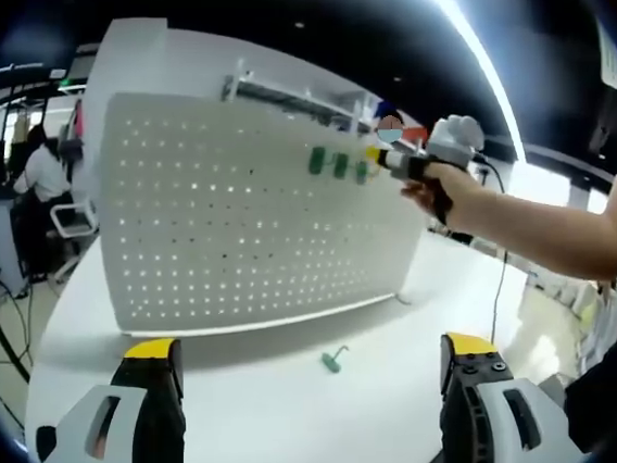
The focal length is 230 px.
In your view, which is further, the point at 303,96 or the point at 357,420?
the point at 303,96

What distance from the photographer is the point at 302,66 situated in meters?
2.58

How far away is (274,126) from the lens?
0.988 ft

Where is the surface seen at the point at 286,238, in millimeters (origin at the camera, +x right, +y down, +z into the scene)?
(-36, 12, 378)

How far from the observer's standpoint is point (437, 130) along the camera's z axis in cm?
26.6

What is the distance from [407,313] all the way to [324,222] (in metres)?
0.37

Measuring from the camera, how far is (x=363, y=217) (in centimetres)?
45.6

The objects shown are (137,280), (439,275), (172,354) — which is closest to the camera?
(172,354)

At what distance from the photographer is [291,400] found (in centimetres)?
26.8

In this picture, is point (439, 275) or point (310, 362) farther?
point (439, 275)

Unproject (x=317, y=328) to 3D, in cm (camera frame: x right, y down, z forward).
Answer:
(1.9, 20.0, 44.7)

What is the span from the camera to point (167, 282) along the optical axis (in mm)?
294

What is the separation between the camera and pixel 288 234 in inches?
14.82

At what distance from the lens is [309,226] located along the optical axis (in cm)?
39.3

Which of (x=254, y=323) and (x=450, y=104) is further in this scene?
(x=450, y=104)

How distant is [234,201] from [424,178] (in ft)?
0.90

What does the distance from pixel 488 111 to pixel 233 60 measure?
3.99 m

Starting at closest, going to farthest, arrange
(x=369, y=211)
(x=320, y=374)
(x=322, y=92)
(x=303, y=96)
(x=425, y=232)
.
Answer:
(x=320, y=374) → (x=369, y=211) → (x=425, y=232) → (x=303, y=96) → (x=322, y=92)

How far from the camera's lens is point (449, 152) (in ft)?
0.83

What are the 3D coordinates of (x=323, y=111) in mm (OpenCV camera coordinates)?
(187, -1537, 2680)

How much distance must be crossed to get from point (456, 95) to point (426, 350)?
3.83 m

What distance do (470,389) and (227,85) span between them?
2.99 m

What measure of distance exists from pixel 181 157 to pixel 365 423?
0.44m
